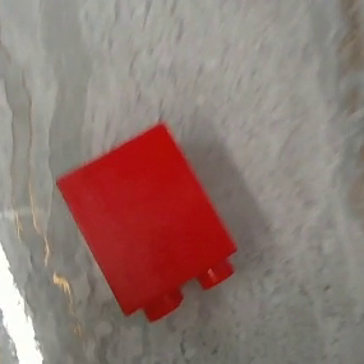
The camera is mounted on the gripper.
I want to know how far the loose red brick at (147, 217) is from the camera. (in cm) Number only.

12.6

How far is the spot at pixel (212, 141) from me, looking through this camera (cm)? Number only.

16.0

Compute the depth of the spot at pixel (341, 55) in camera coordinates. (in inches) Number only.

6.3

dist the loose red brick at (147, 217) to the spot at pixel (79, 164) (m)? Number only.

0.045

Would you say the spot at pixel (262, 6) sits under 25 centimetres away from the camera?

Yes.

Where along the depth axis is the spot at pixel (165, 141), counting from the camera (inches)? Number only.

5.1

